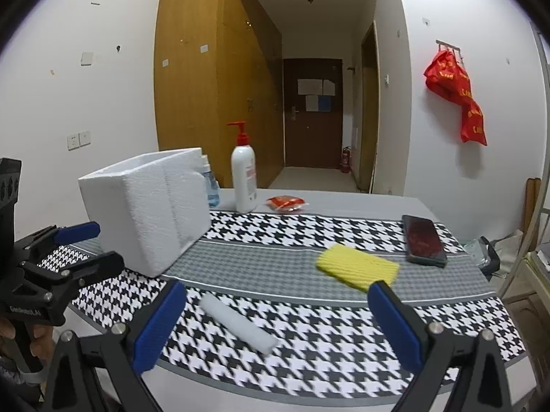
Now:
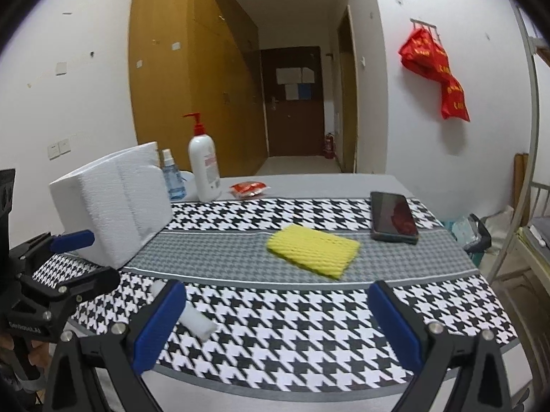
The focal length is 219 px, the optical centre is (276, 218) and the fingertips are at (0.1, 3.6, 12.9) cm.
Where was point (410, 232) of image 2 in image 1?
[439, 256]
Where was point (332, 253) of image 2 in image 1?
[377, 273]
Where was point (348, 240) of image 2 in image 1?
[389, 261]
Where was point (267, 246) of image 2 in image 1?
[316, 264]
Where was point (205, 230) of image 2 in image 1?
[248, 243]
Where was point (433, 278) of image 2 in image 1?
[460, 298]
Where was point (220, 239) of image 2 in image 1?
[266, 254]
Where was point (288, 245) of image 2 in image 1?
[337, 264]
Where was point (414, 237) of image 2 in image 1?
[442, 261]
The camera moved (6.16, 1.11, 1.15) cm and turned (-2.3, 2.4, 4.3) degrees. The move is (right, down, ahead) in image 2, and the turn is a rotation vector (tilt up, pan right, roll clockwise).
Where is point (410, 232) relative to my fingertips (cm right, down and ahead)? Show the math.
Match in image 1: (439, 256)
Lens distortion: too large to triangulate
Depth by eye ≈ 28.5 cm
Right of the camera ≈ 20.2 cm
Down from the camera ≈ 2.1 cm
Offset = (right, down, depth) - fingertips = (20.2, 2.1, 28.5) - (0.1, 3.6, 12.9) = (20.1, -1.5, 15.6) cm
Between the fingers? no
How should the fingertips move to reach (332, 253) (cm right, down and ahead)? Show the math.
Match in image 1: (377, 273)
Lens distortion: too large to triangulate
Depth by eye ≈ 26.2 cm
Right of the camera ≈ 6.9 cm
Down from the camera ≈ 4.3 cm
Offset = (right, down, depth) - fingertips = (6.9, 4.3, 26.2) - (0.1, 3.6, 12.9) = (6.8, 0.7, 13.3) cm
Between the fingers? no
